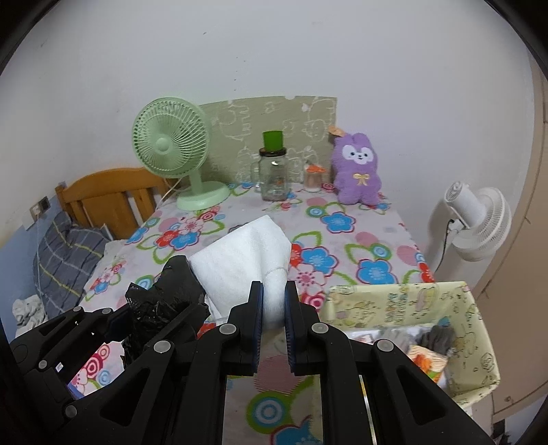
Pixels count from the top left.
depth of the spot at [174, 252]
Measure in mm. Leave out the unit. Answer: 423
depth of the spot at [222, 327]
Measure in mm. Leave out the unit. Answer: 80
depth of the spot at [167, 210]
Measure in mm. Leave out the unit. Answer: 583
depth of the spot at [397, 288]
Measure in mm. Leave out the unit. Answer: 198
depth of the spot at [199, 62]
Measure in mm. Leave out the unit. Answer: 462
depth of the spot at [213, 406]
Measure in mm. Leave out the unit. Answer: 42
